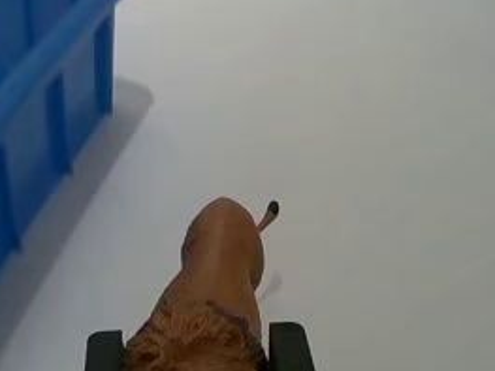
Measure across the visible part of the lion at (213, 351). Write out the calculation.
Actual size ≈ 3.0 cm
Edges: (127, 346), (264, 355)
Size in pixels = √((264 − 127)² + (355 − 346)²) = 137 px
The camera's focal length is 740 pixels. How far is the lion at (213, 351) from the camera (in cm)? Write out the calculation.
Distance from the camera = focal length × actual size ÷ size in pixels = 740 × 3.0 ÷ 137 = 16.2 cm
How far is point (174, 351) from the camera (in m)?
0.159
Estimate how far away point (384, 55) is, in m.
0.408
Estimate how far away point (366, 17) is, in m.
0.438
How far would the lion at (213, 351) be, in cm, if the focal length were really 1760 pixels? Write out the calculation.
Distance from the camera = focal length × actual size ÷ size in pixels = 1760 × 3.0 ÷ 137 = 38.5 cm
